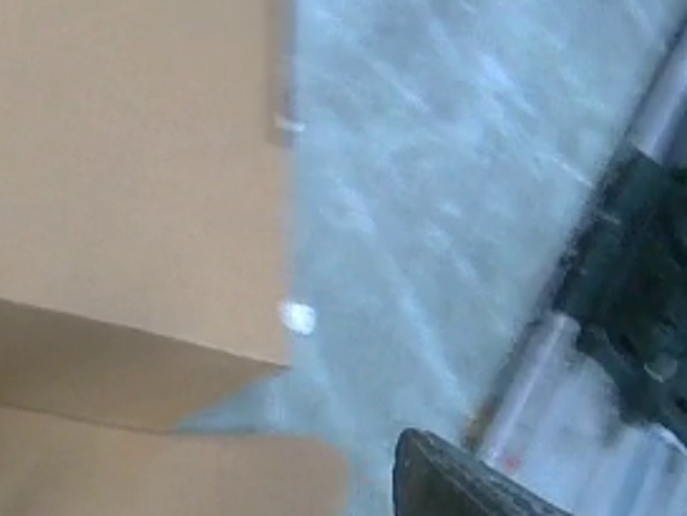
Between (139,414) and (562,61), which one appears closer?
(139,414)

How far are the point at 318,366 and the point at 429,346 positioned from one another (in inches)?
1.99

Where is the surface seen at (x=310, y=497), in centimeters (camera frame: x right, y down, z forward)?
(-1.0, 7.4, 30.5)

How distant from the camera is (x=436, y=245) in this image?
14.92 inches

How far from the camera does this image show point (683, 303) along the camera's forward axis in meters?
0.43

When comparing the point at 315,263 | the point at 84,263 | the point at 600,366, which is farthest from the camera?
the point at 600,366

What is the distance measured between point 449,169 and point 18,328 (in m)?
0.22

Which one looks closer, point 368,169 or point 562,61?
point 368,169

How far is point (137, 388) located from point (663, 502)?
0.24 metres

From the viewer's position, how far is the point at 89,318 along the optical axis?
8.25 inches

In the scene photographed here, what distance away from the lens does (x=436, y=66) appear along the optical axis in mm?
417

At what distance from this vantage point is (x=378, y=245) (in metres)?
0.36

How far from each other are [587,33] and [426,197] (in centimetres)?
15.6

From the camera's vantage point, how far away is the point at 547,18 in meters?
0.48

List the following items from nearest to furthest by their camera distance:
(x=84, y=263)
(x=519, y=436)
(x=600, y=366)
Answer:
(x=84, y=263) → (x=519, y=436) → (x=600, y=366)

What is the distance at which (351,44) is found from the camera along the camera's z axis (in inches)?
15.41

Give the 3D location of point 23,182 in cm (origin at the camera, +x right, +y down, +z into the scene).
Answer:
(-7.1, -1.7, 21.2)

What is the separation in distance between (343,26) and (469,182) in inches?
3.06

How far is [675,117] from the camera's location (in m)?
0.50

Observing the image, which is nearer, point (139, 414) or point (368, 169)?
point (139, 414)

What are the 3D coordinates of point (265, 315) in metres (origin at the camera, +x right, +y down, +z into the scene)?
(-0.019, 0.014, 0.239)

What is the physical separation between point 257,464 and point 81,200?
0.11 metres

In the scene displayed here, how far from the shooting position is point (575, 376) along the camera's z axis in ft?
1.30
